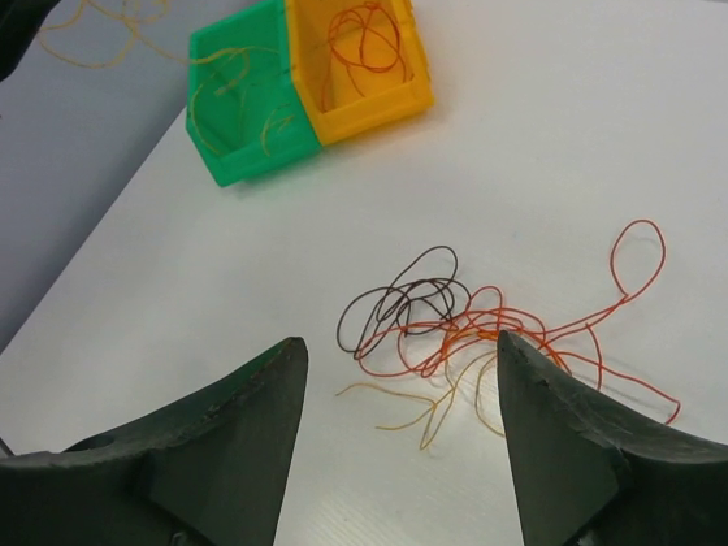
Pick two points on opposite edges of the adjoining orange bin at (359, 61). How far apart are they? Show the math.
Actual size: about 12.3 cm
Edge pixels: (291, 70), (415, 26)
Size in pixels = sqrt((415 - 291)^2 + (70 - 26)^2) = 132 px
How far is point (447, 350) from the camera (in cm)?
41.1
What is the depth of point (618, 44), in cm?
47.6
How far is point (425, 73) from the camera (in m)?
0.472
